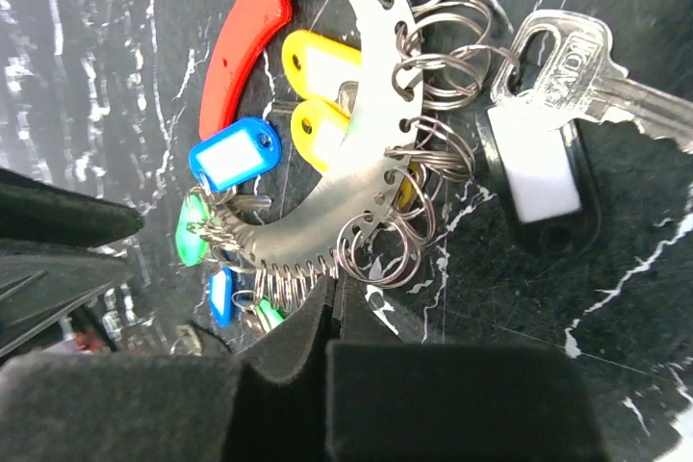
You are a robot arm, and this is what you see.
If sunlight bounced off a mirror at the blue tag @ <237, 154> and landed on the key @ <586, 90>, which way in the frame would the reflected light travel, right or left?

right

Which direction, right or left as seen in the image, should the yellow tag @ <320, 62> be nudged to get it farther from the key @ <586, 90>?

left

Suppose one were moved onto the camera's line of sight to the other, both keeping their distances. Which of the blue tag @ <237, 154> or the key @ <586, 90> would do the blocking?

the key

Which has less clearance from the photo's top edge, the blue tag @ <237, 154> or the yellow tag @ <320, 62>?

the yellow tag

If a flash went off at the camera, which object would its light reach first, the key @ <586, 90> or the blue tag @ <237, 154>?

the key

